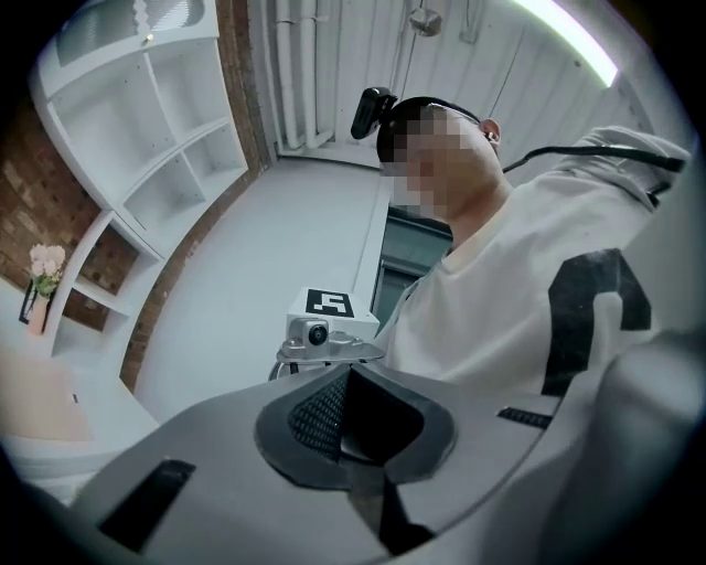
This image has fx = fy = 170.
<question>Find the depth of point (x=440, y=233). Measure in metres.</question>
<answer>That's 1.7 m.</answer>
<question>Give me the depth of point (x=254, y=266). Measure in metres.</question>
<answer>Depth: 0.8 m.</answer>
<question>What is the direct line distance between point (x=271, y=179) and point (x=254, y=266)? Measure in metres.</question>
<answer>I'd say 0.9 m.</answer>
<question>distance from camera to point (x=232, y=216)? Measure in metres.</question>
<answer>Point (x=232, y=216) sits about 1.0 m away.</answer>
